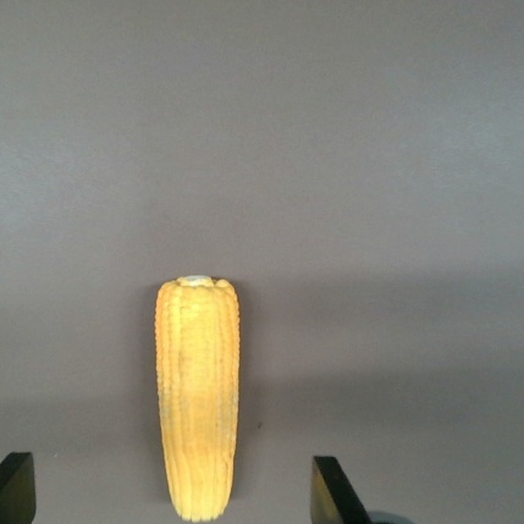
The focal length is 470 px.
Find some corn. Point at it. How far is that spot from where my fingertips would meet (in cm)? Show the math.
Where the fingertips would meet: at (177, 467), depth ≈ 16.4 cm
Corn: at (198, 336), depth ≈ 27.1 cm
Forward = object depth - fingertip depth = 27.1 - 16.4 = 10.7 cm
Right of the fingertips ≈ 0.5 cm
Down from the fingertips ≈ -3.6 cm
Straight-line distance = √(forward² + right² + down²) = √(10.7² + 0.5² + (-3.6)²) = 11.3 cm
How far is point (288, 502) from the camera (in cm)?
33.4
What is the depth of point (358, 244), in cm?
30.5
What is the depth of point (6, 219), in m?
0.307
